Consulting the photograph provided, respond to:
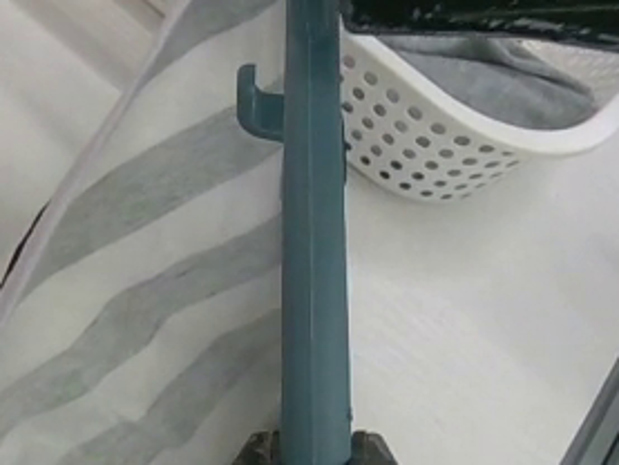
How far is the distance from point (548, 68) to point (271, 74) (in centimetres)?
23.8

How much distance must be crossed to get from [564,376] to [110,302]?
0.824 feet

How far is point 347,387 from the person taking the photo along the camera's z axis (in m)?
0.128

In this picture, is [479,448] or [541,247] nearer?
[479,448]

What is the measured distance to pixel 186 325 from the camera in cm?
27.9

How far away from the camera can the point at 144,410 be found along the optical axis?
0.280m

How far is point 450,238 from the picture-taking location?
0.441 metres

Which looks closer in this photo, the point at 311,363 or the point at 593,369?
the point at 311,363

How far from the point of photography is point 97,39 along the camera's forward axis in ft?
1.384

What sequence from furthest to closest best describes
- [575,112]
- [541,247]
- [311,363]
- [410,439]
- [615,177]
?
[615,177]
[541,247]
[575,112]
[410,439]
[311,363]

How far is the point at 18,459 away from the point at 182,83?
0.128 meters

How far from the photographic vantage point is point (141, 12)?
1.444 ft

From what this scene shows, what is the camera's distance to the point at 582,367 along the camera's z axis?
0.431 m

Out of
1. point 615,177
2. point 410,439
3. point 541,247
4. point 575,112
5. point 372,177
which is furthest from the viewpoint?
point 615,177

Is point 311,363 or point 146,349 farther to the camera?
point 146,349

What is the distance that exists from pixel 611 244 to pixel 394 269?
144 millimetres

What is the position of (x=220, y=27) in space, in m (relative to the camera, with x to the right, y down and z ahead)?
(-0.020, -0.045, 0.202)

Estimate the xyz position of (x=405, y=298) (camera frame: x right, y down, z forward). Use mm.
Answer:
(45, 31, 410)

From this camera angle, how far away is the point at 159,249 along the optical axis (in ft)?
0.852

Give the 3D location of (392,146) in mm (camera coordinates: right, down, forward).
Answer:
(37, -38, 401)

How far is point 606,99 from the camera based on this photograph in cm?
40.5

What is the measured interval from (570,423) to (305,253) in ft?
1.033

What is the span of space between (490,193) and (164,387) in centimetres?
24.7
